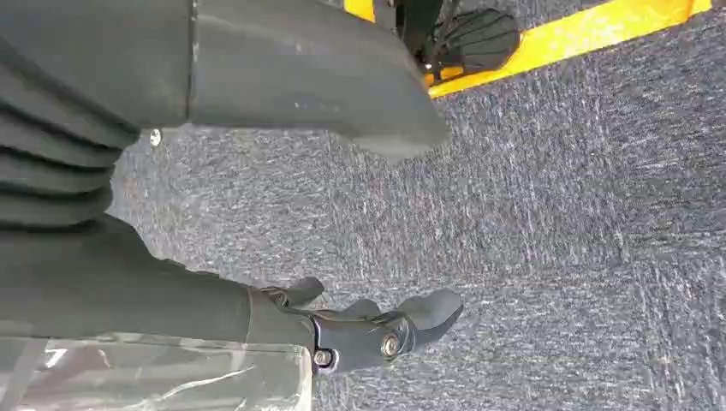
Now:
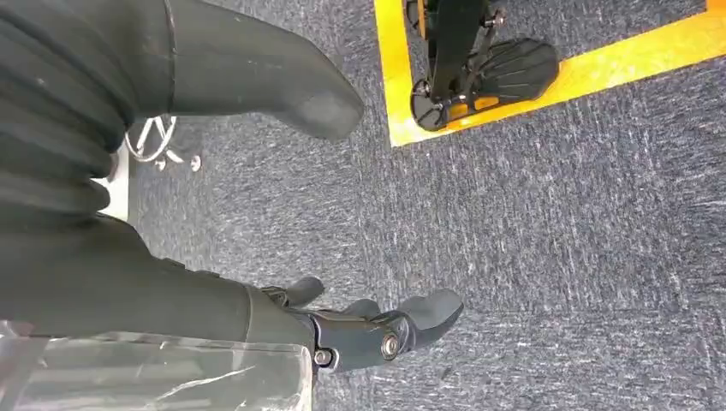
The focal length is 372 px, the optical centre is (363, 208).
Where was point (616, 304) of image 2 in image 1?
[569, 260]
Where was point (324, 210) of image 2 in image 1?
[293, 182]
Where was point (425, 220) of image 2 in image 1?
[393, 189]
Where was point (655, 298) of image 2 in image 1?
[602, 253]
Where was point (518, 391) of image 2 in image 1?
[481, 345]
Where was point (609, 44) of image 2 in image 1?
[566, 16]
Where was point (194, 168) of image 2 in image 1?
[154, 142]
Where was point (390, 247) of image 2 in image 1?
[360, 216]
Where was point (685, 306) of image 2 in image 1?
[626, 259]
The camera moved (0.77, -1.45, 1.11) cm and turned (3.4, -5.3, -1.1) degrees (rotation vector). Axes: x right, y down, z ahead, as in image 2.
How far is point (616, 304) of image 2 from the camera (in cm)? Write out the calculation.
Match in image 1: (569, 260)
Lens distortion: small
Without the rotation = (569, 260) rotated by (-3.4, 5.3, 1.1) degrees = (618, 291)
Parallax in y = 291 − 304 = -13 px
Pixels from centre = 291 − 208 = 83 px
Depth = (focal length × move down − pixels from centre × move ahead) / parallax = (372 × (-1.45) − 83 × 1.11) / (-13) = (-539.4 − 92.13) / (-13) = -631.53 / (-13) = 48.6 cm
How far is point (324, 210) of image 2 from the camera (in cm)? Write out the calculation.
Match in image 1: (293, 182)
Lens distortion: small
Without the rotation = (293, 182) rotated by (-3.4, 5.3, 1.1) degrees = (329, 203)
Parallax in y = 203 − 210 = -7 px, too small to triangulate
Estimated depth ≈ 77.7 cm
